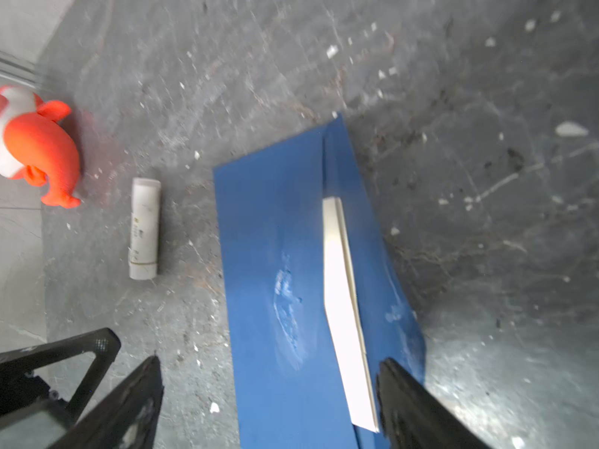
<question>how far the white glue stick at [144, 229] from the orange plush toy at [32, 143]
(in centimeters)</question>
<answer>25.2 cm</answer>
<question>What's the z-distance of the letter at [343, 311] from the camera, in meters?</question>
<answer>0.164 m</answer>
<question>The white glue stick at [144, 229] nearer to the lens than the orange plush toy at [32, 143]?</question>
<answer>Yes</answer>
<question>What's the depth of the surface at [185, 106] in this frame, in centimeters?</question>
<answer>23.3 cm</answer>
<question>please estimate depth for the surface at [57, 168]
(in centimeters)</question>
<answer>31.6 cm</answer>
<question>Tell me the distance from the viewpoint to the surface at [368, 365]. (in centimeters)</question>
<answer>15.5 cm</answer>
